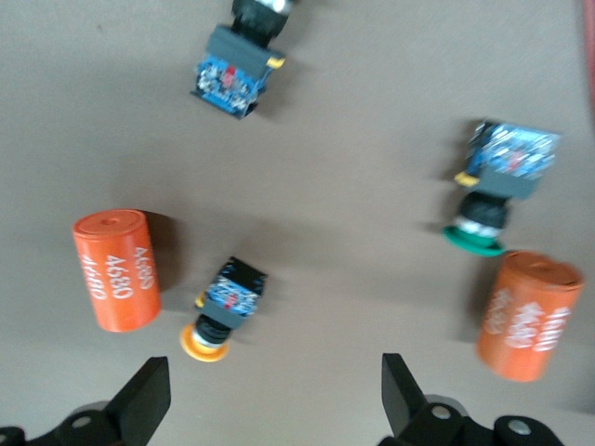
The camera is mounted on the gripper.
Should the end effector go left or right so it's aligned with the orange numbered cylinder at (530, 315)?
right
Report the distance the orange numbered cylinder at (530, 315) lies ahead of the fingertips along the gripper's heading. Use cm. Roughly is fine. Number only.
6
